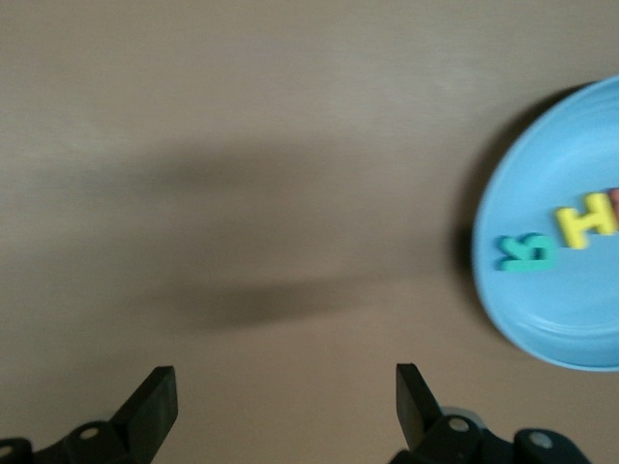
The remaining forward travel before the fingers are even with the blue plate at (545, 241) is 91 mm.
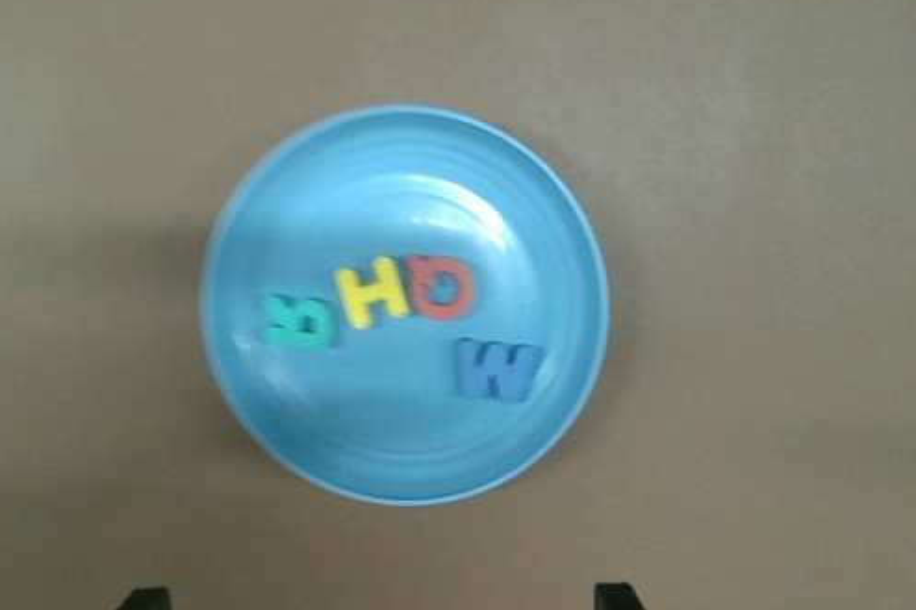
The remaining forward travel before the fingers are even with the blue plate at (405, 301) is 208 mm.
